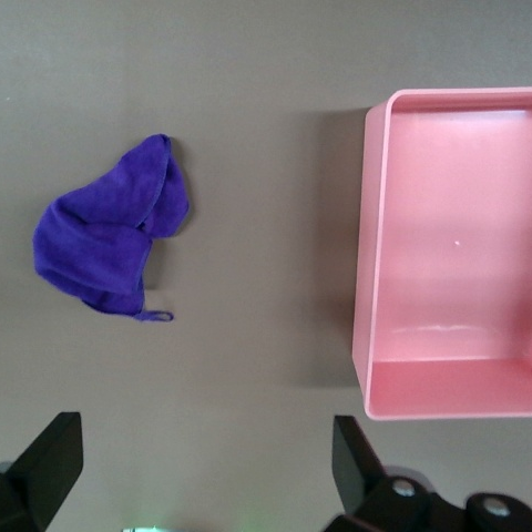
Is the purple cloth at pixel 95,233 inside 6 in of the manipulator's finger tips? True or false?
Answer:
False.
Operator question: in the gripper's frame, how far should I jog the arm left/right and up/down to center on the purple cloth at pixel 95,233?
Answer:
5.2 in to the left and 2.5 in up.
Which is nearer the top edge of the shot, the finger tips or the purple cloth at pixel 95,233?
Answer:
The purple cloth at pixel 95,233.
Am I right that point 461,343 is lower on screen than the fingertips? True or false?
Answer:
False.
